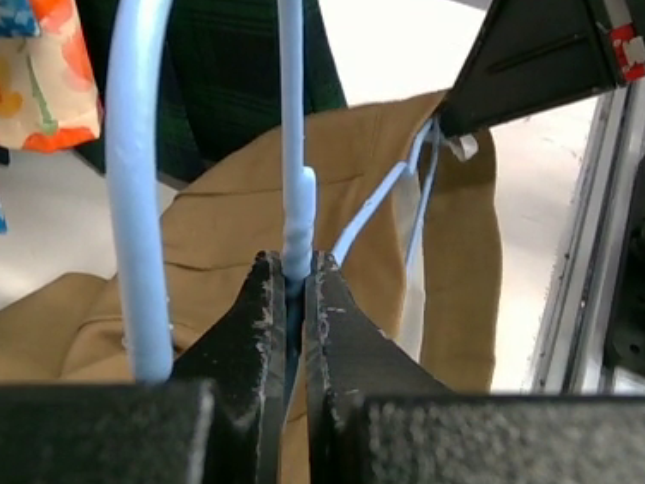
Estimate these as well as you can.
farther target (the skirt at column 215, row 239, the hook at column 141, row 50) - The skirt.
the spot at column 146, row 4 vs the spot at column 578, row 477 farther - The spot at column 146, row 4.
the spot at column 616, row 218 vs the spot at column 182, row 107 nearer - The spot at column 182, row 107.
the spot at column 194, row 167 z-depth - 45.7 cm.
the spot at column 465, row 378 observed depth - 36.6 cm.
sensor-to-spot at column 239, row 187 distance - 41.5 cm.
